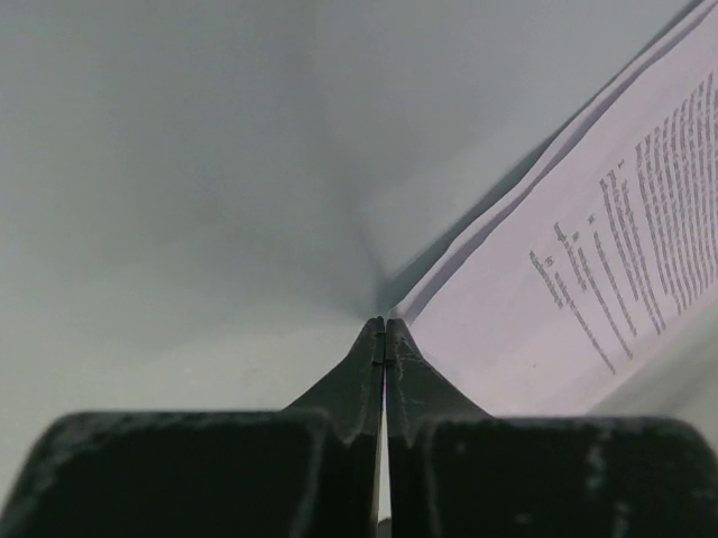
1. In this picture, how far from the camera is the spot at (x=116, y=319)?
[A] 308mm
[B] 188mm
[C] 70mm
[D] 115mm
D
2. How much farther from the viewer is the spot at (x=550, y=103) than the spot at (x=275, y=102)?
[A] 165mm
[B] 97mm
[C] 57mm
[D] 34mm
D
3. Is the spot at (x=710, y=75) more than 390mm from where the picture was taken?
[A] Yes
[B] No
B
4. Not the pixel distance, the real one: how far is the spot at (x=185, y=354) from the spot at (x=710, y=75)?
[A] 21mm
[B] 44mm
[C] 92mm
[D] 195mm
D
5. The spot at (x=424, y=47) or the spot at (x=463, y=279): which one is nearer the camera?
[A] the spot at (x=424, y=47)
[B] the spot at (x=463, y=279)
A
